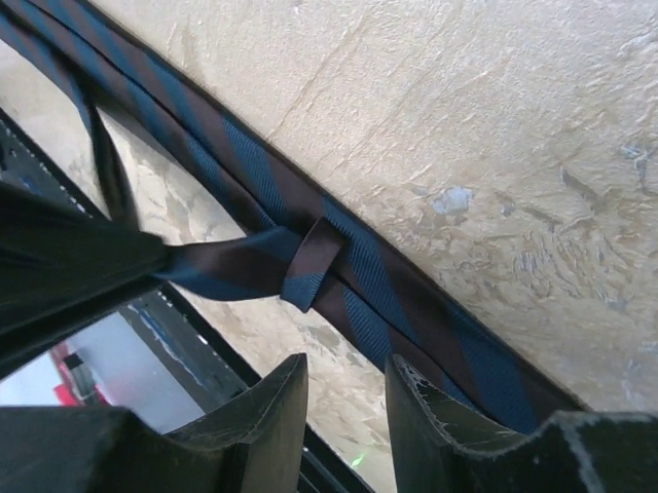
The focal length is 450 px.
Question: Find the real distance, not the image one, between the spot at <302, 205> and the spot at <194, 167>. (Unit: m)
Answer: 0.078 m

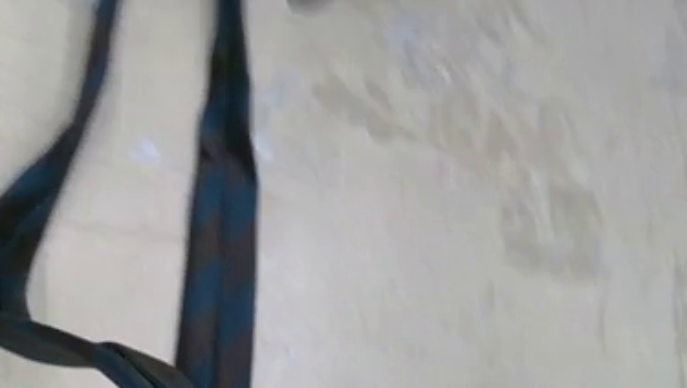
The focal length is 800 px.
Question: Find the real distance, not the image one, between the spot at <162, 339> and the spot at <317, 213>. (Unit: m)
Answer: 0.124 m

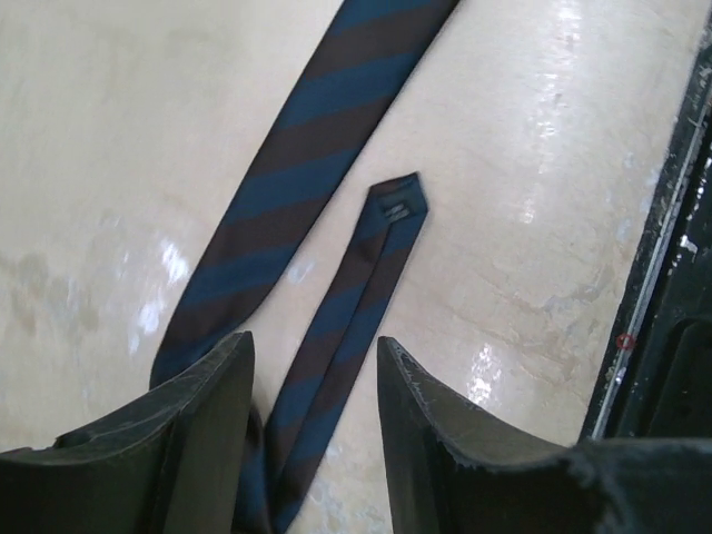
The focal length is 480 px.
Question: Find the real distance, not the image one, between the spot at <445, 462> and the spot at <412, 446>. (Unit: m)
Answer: 0.028 m

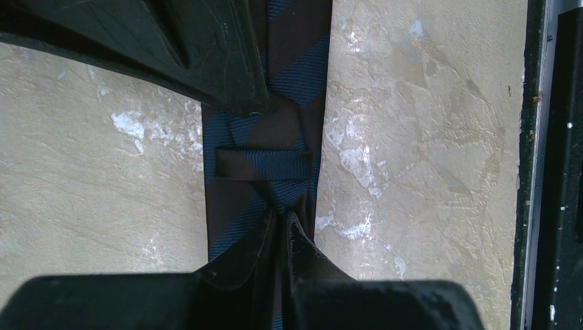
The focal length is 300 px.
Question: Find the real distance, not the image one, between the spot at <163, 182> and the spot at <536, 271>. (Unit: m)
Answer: 0.222 m

